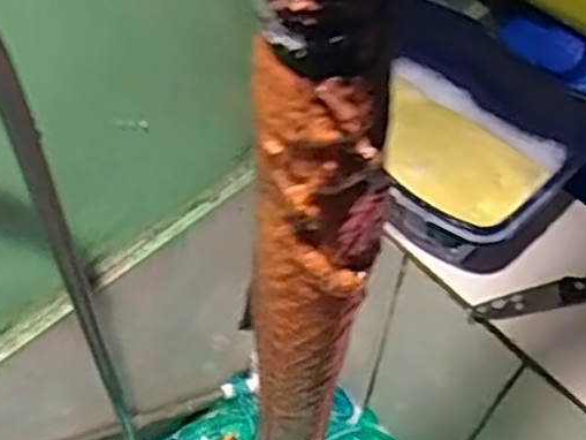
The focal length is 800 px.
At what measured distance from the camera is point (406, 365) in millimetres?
921

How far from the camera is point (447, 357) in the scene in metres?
0.92

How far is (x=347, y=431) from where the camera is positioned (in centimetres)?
89.0

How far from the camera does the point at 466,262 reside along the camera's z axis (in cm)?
61.5

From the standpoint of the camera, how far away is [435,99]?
0.66 meters

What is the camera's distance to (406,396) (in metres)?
0.93

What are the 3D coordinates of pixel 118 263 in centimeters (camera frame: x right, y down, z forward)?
(-13.5, 3.4, 60.8)

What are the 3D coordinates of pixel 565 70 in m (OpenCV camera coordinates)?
(0.221, -0.121, 0.670)

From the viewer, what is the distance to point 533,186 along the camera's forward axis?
0.61 m

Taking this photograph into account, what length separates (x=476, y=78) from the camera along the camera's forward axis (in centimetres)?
65.8

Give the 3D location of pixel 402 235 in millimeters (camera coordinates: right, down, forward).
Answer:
(84, 13, 626)

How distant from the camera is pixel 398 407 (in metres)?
0.93

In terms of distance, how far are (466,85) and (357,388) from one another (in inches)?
16.32

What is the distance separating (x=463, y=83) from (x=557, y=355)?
23.2 centimetres

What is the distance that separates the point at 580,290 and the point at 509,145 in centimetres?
12.4
